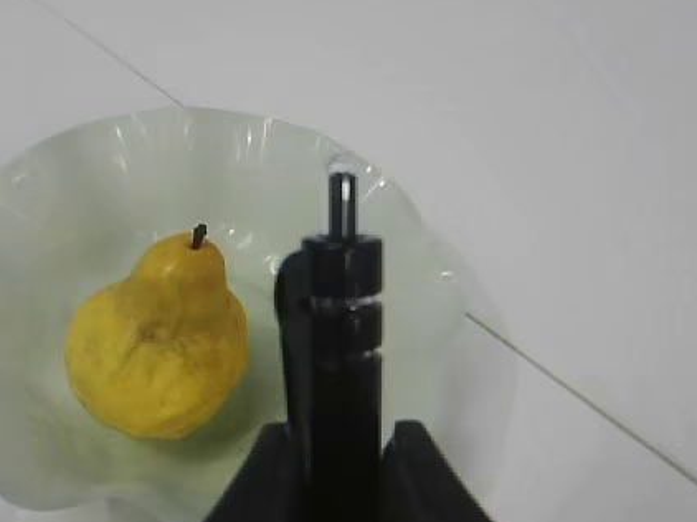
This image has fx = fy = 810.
Tell me the distance between the camera and the spot at (x=516, y=337). Answer in cm. No need to be exact. Return JSON.
=> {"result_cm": 41}
Next: the plate @ (x=14, y=228) or the pen @ (x=339, y=360), which is closer to the camera? Return JSON.
=> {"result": "pen"}
What's the camera depth reading for the spot at (x=298, y=144)? Answer in cm. No need to be exact. Return JSON.
=> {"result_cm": 41}
